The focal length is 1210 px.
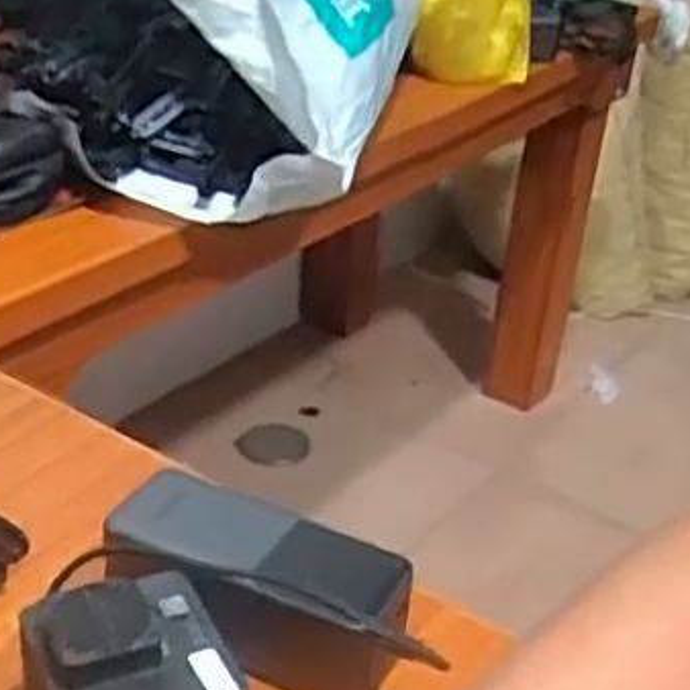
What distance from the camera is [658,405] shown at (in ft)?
6.45

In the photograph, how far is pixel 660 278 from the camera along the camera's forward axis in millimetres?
2308

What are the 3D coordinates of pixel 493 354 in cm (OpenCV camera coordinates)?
(25.7, 1.6, 213.7)

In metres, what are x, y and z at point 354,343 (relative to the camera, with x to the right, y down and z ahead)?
(0.014, -0.002, 2.004)

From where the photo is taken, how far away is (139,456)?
2.110ft

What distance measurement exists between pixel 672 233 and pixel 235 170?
1.45 m

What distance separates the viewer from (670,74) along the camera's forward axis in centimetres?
216.3

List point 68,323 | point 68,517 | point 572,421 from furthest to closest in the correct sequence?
point 572,421 → point 68,323 → point 68,517

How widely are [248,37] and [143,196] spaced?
5.78 inches

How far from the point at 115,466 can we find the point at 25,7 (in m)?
0.60

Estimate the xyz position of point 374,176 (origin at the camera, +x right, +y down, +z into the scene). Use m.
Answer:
(0.027, -0.157, 1.132)

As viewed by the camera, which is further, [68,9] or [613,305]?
[613,305]

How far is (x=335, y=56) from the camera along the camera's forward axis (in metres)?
1.02

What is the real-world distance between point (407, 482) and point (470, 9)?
0.68 m

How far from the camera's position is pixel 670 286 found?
234.0cm

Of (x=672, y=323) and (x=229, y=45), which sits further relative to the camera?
(x=672, y=323)

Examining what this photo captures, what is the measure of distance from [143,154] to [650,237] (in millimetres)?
1429

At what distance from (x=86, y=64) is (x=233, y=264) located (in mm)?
203

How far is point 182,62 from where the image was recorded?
1.03 meters

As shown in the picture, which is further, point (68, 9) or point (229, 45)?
point (68, 9)

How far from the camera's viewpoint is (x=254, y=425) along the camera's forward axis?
5.604ft

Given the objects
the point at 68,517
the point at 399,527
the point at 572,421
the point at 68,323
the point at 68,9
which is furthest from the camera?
the point at 572,421

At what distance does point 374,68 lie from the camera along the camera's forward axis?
106.8cm
